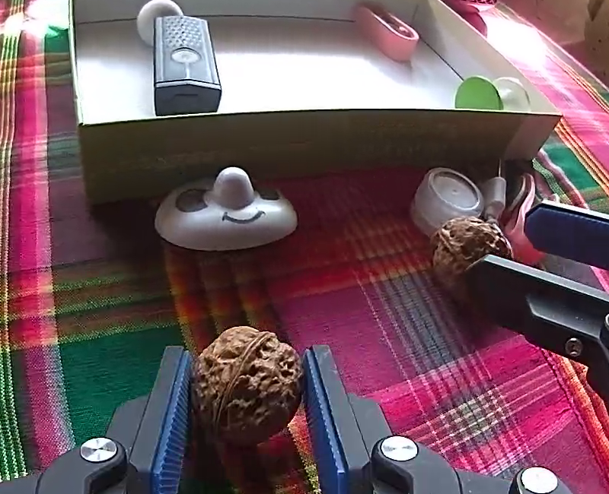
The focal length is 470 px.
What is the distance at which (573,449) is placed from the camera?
0.459ft

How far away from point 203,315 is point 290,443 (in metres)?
0.046

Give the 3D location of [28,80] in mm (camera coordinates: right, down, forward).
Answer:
(-129, -80, 184)

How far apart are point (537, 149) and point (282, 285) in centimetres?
18.1

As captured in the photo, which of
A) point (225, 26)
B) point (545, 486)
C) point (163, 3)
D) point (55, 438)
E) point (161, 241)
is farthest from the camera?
point (225, 26)

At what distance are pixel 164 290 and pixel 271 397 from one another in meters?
0.054

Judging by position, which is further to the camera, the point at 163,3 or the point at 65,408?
the point at 163,3

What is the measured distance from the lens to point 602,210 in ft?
0.800

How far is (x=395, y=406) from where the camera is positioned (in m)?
0.136

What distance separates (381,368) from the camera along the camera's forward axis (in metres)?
0.143

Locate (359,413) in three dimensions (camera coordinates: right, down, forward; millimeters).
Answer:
(12, 34, 92)

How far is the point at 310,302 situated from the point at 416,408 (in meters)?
0.048

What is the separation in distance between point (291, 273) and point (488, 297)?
0.065m

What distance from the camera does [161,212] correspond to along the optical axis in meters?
0.140

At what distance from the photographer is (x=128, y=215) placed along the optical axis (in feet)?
0.501

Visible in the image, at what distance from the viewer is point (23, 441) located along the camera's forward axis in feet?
0.325

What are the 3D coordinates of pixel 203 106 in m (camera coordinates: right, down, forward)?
(-0.039, -0.056, 0.177)

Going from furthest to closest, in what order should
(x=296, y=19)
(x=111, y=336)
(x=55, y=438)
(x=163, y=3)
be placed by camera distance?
(x=296, y=19)
(x=163, y=3)
(x=111, y=336)
(x=55, y=438)

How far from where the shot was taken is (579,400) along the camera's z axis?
0.154m

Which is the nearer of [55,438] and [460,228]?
[55,438]

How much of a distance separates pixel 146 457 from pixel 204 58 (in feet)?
0.531

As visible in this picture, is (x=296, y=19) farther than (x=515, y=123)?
Yes

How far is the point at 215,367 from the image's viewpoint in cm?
10.9
